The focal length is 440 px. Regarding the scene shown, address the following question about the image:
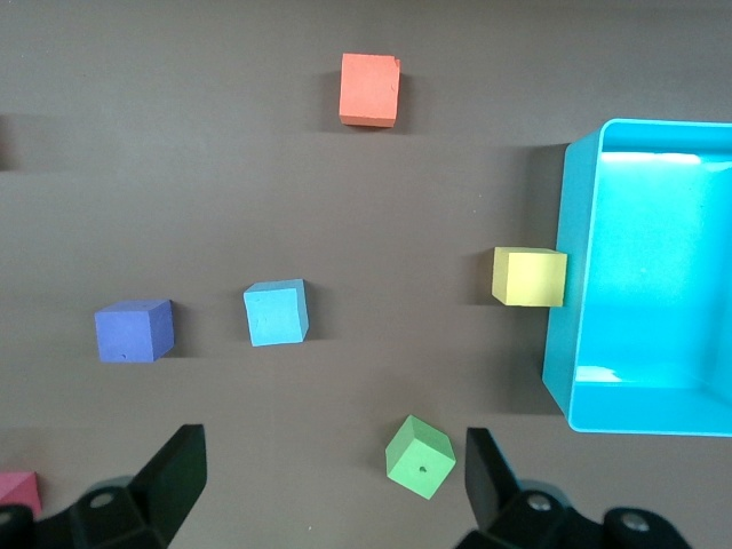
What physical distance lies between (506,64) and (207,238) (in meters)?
0.403

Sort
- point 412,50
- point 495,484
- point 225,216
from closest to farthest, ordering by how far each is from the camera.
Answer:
point 495,484 < point 412,50 < point 225,216

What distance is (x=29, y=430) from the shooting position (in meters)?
0.578

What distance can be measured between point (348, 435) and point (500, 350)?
8.85 inches

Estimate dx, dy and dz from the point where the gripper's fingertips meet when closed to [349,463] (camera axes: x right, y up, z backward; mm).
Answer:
(-15, -189, -421)

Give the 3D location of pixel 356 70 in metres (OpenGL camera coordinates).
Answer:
(-0.013, 0.207, -0.442)

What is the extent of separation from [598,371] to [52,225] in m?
0.701

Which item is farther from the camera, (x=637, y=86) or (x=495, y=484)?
(x=637, y=86)

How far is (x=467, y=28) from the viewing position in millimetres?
494

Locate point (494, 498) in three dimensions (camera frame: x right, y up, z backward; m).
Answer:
(0.033, -0.058, -0.114)

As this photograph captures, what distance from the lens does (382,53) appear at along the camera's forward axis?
49.9 centimetres

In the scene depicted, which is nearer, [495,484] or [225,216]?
[495,484]

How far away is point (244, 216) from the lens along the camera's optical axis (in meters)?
0.530

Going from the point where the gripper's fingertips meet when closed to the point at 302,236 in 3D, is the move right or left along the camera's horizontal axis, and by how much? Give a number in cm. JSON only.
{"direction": "left", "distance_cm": 6.9}

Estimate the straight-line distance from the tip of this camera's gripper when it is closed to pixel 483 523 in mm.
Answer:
61

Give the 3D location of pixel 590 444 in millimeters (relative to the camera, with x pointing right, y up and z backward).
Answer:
(292, -221, -578)

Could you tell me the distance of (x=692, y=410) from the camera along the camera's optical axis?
50.1cm

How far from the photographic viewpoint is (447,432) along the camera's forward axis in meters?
0.576

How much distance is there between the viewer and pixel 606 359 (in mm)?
556

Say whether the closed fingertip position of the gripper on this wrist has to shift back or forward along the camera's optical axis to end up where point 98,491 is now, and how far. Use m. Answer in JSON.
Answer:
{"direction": "back", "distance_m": 0.057}

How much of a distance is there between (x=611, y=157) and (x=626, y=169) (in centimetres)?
2.4

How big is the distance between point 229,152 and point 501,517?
1.644ft

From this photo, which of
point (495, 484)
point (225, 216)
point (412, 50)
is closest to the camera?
point (495, 484)

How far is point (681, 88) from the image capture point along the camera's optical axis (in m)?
0.504

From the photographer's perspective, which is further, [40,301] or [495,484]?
[40,301]

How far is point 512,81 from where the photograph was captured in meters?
0.503

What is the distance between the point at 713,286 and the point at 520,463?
1.071 feet
